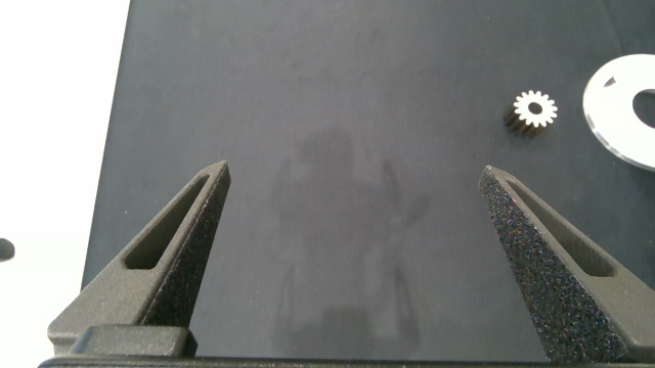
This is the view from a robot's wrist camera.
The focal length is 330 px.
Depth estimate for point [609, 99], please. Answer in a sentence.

From the lens, point [609, 99] is about 35.7 centimeters away.

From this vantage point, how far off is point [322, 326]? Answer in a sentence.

Point [322, 326] appears at a camera distance of 30.9 centimeters.

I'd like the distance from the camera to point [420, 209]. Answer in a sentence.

Point [420, 209] has a depth from the camera of 33.9 centimeters.

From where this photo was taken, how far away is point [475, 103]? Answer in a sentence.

The distance from the camera to point [475, 103] is 37.3 centimeters.

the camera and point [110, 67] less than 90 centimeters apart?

yes

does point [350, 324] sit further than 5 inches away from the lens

yes

